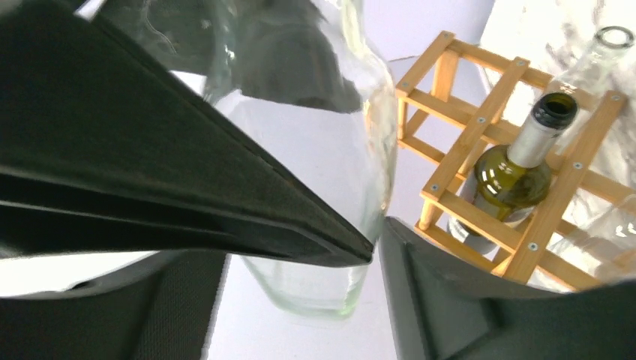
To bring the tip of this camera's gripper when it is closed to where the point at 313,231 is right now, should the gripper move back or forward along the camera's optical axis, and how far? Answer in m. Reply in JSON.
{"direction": "back", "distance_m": 0.076}

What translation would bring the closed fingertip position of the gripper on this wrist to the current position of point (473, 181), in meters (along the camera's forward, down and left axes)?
(0.205, -0.022, -0.174)

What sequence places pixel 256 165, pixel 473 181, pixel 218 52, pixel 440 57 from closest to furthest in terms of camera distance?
1. pixel 256 165
2. pixel 218 52
3. pixel 473 181
4. pixel 440 57

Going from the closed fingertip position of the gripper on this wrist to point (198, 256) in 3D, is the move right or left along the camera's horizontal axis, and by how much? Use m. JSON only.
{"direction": "left", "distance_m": 0.030}

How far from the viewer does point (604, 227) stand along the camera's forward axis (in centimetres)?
31.6

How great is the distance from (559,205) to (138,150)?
1.217 feet

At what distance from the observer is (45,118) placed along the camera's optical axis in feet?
0.12

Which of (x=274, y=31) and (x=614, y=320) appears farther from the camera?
(x=274, y=31)

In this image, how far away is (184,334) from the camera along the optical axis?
0.08 metres

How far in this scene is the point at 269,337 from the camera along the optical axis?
60.4 cm

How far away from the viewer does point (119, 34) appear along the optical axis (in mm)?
45

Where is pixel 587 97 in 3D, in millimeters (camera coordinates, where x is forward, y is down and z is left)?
(322, -86, -267)

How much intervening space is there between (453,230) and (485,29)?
1.521 ft

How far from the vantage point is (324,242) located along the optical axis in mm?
78

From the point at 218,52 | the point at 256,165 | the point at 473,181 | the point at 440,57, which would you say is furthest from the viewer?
the point at 440,57

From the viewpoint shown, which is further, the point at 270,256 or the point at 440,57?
the point at 440,57

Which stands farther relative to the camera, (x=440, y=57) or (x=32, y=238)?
(x=440, y=57)

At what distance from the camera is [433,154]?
490 mm

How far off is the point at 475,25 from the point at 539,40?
0.876 ft

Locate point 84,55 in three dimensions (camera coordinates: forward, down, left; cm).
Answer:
(4.1, -1.6, 3.0)

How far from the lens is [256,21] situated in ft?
0.33

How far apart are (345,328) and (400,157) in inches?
14.16

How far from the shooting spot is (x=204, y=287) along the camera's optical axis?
9.2 cm

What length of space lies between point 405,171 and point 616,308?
0.67 meters

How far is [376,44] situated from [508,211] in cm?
54.3

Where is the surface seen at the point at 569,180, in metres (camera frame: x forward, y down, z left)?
(0.321, -0.004, -0.249)

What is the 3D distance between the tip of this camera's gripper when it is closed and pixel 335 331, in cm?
51.0
